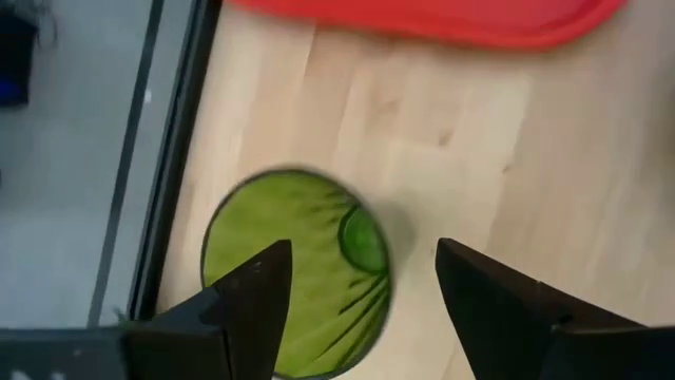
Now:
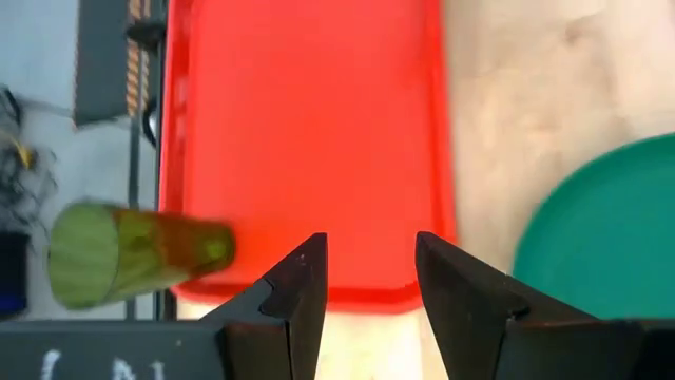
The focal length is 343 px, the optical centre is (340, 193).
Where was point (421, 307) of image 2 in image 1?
[556, 44]
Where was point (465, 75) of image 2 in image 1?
out of view
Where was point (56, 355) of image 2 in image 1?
on the gripper
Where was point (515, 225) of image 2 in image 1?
out of view
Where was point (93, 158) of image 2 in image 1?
out of view
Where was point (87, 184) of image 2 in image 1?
out of view
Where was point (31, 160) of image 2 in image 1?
out of view
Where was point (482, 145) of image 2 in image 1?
out of view
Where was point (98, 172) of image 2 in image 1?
out of view
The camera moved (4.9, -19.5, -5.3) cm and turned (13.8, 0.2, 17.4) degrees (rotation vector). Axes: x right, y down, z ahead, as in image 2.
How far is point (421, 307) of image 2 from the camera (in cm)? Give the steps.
In image 1: (556, 44)
Lens distortion: small
With the camera's turn undone = (556, 44) rotated by (-13.8, -0.2, -17.4) degrees = (498, 83)
Shift in y = 83 - 307 = -224 px
Pixels from centre = 83 - 193 = -110 px
Depth = (focal length · move down - pixels from centre · move ahead) / shift = (343 · (-19.5) - (-110) · (-5.3)) / (-224) = (-6688.5 - 583) / (-224) = -7271.5 / (-224) = 32.5 cm
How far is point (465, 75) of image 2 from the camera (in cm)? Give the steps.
In image 1: out of view, so can't triangulate
Estimated depth ≈ 32.9 cm
